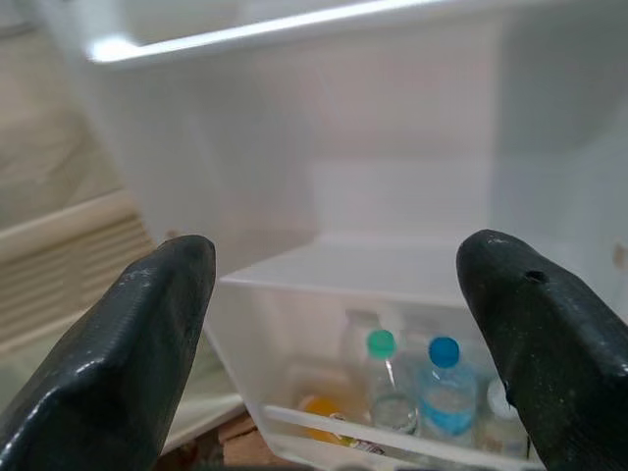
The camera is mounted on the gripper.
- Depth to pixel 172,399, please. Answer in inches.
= 3.0
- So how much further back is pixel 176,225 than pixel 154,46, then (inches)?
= 4.9
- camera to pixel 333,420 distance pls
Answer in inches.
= 19.7
